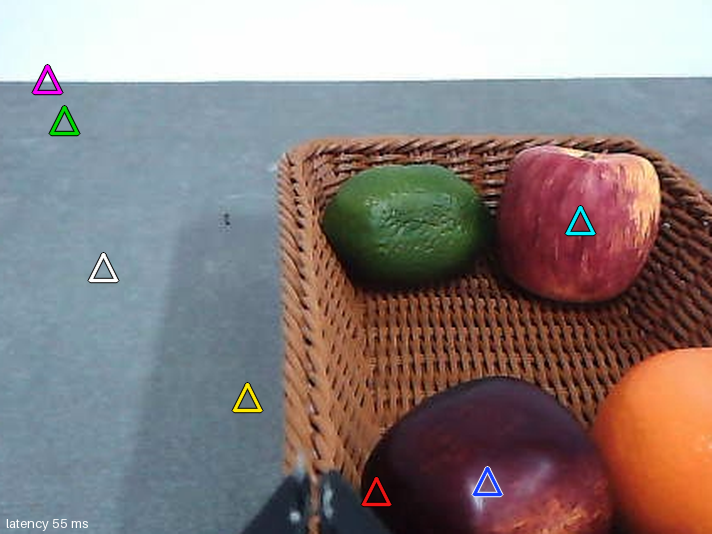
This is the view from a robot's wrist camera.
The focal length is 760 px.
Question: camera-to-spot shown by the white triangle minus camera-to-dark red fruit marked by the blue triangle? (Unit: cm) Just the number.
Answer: 21.7

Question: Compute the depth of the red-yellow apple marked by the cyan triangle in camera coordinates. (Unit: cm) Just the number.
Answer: 33.7

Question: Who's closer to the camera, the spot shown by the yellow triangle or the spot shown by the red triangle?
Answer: spot shown by the red triangle

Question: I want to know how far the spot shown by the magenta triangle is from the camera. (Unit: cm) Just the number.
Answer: 70.1

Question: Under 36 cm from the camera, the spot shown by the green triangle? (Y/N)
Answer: N

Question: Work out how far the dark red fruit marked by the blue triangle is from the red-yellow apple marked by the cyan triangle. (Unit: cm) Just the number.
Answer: 17.1

